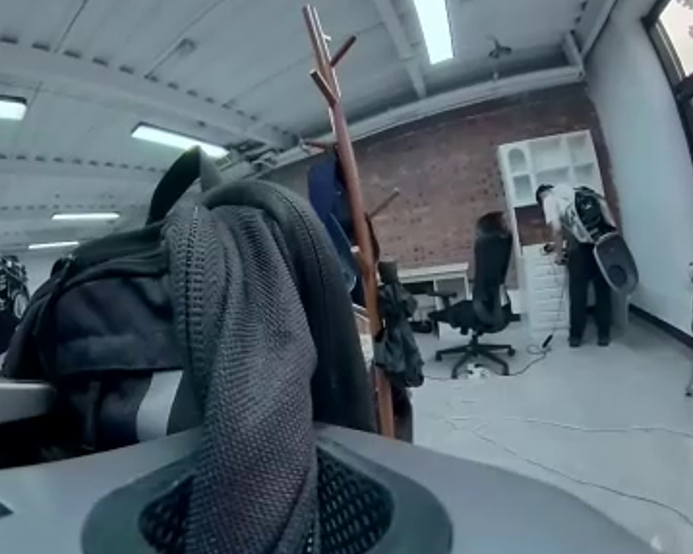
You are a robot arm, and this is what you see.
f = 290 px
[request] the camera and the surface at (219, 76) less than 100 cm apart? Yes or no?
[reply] No
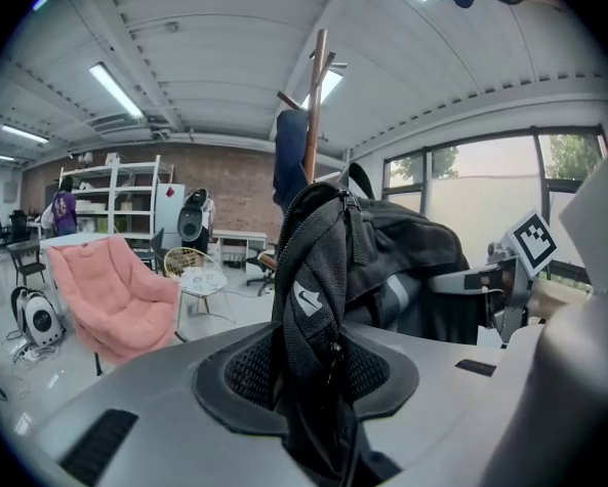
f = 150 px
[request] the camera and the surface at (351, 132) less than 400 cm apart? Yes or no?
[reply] Yes
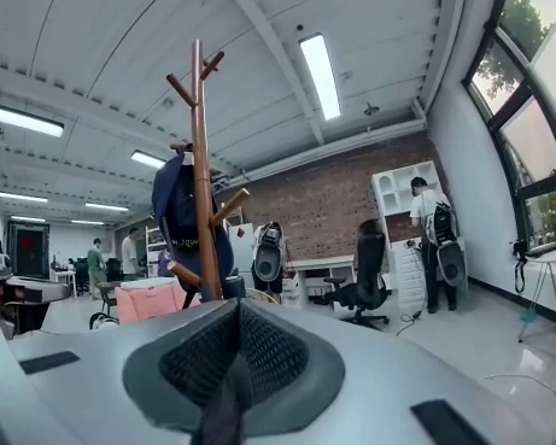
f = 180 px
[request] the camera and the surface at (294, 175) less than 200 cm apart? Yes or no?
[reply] No
